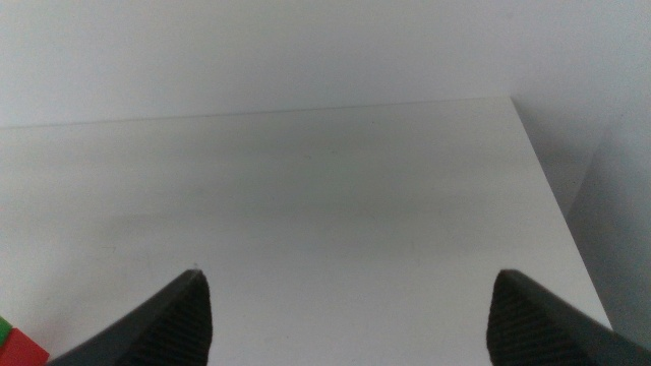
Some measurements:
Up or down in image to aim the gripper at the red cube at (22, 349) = Down
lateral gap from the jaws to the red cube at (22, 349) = 0.241 meters left
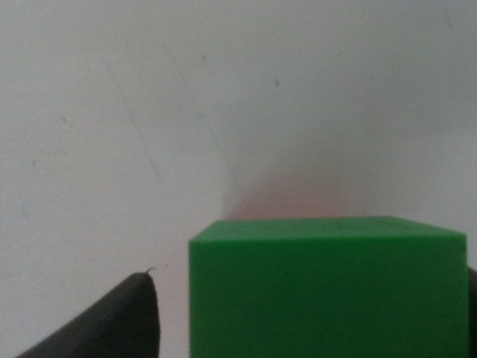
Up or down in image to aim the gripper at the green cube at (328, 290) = Up
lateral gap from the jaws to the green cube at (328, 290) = 0.003 meters right
